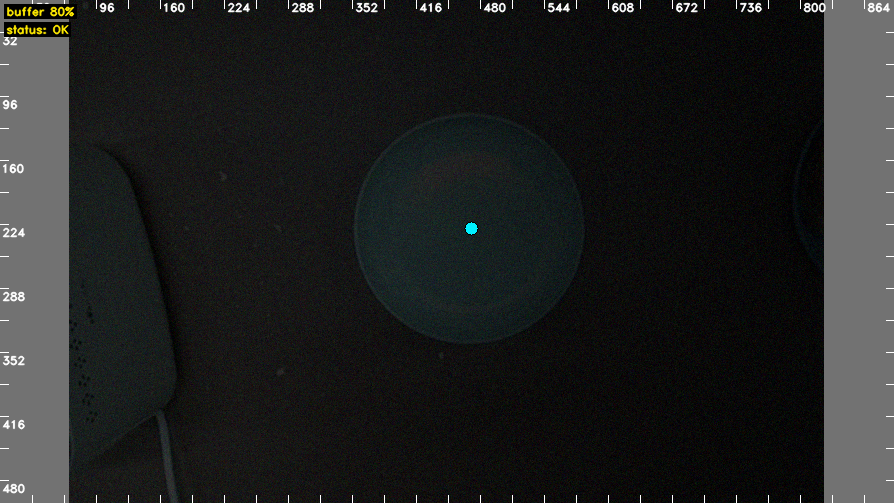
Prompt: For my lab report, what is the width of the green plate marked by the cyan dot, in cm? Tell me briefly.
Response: The green plate marked by the cyan dot: about 20.0cm.

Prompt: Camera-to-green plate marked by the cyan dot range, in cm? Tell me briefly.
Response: It's 54.7cm away.

